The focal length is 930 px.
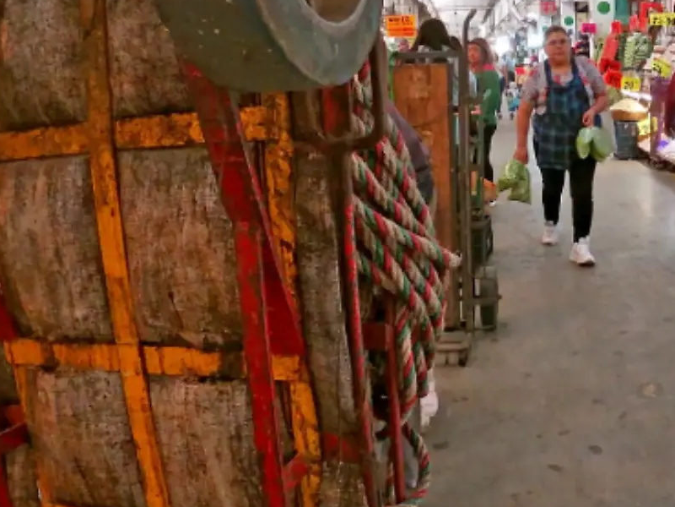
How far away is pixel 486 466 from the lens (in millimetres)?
3899

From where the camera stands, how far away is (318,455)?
165cm

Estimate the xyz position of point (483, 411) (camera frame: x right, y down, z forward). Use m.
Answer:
(0.71, 0.77, 4.46)

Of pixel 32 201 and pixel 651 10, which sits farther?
pixel 651 10

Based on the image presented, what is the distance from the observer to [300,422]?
1.64 metres

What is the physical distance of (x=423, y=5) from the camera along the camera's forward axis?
4729 cm

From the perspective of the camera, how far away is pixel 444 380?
493 cm

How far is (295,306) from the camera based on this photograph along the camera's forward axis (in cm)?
158

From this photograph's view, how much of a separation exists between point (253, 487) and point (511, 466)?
2.43m

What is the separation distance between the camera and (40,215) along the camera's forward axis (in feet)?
5.79

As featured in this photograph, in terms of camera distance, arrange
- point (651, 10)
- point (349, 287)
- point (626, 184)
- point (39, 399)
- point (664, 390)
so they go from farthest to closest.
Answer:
point (651, 10)
point (626, 184)
point (664, 390)
point (39, 399)
point (349, 287)

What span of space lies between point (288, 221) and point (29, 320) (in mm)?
603

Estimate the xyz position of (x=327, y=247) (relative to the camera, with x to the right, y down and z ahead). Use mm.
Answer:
(-13, -10, 1550)

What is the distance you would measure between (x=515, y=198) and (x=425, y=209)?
200 inches

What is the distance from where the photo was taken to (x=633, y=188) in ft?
35.1

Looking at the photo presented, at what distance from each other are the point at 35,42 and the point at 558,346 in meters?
4.13

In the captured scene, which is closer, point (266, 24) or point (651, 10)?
point (266, 24)

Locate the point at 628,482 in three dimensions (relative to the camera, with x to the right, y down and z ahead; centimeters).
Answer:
(117, 93, 361)

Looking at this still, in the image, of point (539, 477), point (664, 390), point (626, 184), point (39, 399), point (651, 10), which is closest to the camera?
point (39, 399)

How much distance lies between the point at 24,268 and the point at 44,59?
38cm

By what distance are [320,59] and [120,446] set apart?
0.93 meters

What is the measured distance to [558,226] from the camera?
28.7ft

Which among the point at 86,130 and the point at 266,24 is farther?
the point at 86,130
